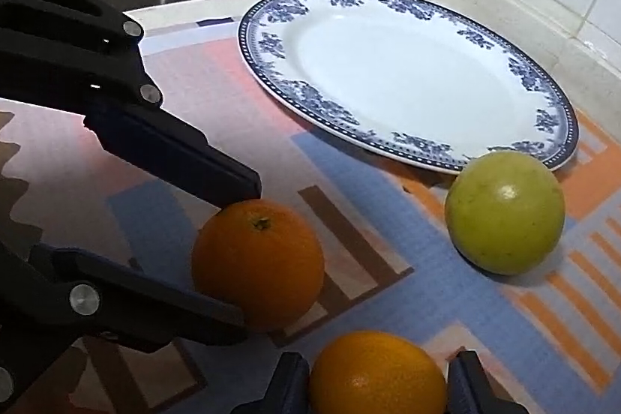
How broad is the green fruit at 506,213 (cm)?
4.7 centimetres.
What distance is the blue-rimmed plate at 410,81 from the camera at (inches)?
10.5 inches.
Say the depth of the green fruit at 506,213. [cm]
16.3 centimetres.
